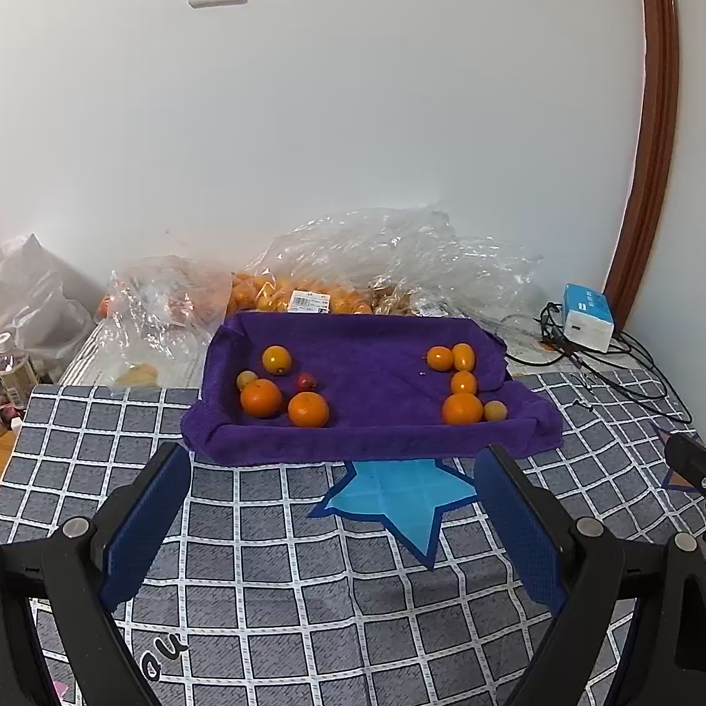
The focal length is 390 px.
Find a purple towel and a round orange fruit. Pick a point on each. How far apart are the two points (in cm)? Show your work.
Purple towel: at (378, 386), depth: about 43.3 cm
Round orange fruit: at (309, 408), depth: about 36.2 cm
Gap across the image: about 7.5 cm
Depth gap = 43.3 - 36.2 = 7.1 cm
Straight-line distance = sqrt(gap across the image^2 + depth gap^2) = sqrt(7.5^2 + 7.1^2) = 10.3 cm
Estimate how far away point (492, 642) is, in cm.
19.6
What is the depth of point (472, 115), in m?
0.504
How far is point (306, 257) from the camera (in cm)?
56.4
